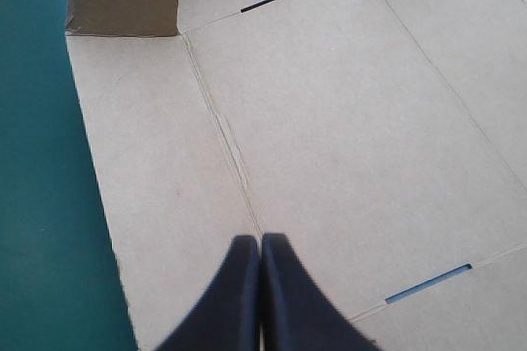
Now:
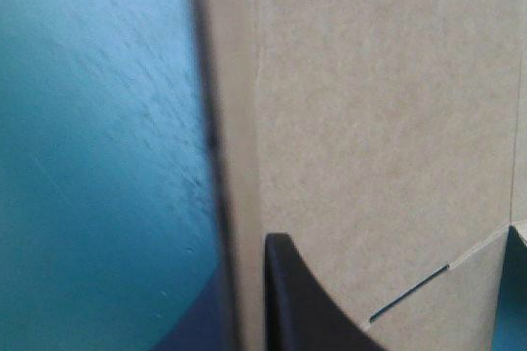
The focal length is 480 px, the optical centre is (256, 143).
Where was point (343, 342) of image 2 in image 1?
on the gripper
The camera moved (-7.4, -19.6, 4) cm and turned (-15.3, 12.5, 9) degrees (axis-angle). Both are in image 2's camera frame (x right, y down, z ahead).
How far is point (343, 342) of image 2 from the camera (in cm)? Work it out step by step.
Same point in image 1: it moves with the camera, so can't triangulate
Estimated depth ≈ 7.2 cm
